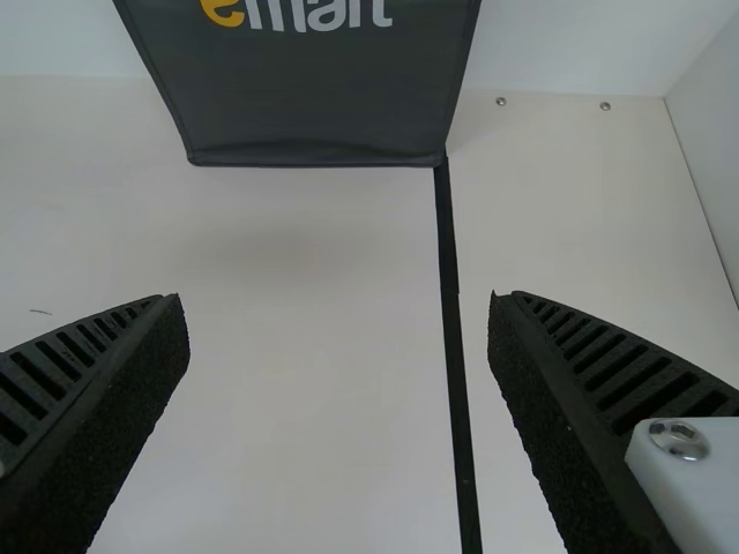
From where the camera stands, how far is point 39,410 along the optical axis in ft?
0.241

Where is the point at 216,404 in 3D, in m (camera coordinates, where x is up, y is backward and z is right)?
(-0.117, -0.413, -0.140)

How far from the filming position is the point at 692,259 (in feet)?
1.652

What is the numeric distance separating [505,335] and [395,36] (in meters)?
0.345

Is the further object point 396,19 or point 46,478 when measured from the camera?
point 396,19

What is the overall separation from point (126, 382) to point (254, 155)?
1.519 feet

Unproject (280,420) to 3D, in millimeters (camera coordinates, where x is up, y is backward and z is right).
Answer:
(-130, -409, -82)

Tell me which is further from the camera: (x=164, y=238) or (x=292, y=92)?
(x=164, y=238)

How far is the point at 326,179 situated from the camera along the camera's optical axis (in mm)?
525

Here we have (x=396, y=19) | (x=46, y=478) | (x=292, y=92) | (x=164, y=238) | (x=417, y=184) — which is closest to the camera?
(x=46, y=478)

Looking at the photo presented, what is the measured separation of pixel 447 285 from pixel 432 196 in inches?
4.40

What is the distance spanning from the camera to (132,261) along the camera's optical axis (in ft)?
1.543

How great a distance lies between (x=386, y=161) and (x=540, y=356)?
18.31 inches

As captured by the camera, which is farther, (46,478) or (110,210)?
(110,210)

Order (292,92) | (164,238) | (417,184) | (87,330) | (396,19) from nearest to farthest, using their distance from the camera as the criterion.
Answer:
(87,330)
(396,19)
(292,92)
(164,238)
(417,184)

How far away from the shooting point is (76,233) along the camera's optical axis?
481 mm

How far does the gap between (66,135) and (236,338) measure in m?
0.340

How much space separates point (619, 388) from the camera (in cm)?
7.7

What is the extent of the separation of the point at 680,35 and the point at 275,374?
0.597 m

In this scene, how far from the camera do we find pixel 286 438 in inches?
15.88

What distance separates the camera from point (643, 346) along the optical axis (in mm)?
84

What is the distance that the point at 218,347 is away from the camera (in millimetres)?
435

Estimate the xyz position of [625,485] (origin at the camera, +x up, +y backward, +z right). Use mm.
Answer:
(-29, -62, 35)
